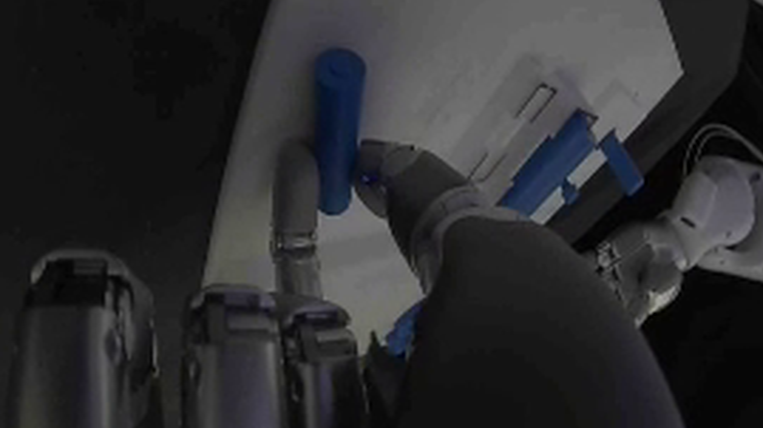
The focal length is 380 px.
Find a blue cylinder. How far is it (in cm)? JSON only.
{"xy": [338, 72], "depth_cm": 10.1}
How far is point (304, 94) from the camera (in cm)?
11.1
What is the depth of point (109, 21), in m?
0.068
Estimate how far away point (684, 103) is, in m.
0.391
